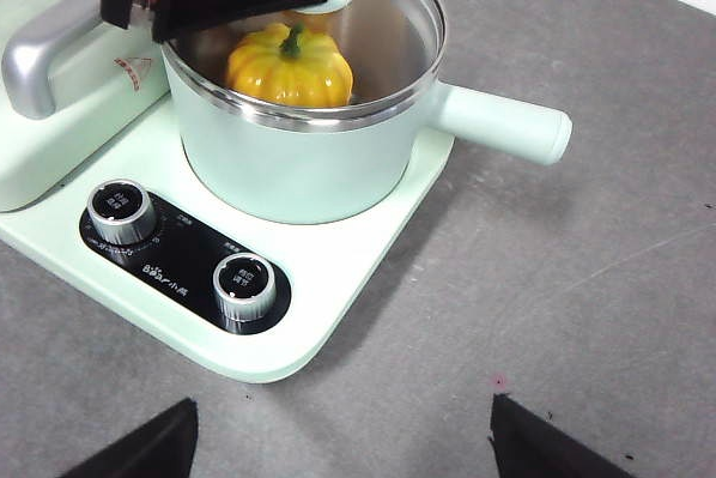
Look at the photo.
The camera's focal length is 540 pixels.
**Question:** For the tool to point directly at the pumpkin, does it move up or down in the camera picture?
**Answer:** Up

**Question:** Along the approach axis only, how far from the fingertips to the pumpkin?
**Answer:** 9.9 inches

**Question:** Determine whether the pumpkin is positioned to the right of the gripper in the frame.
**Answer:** No

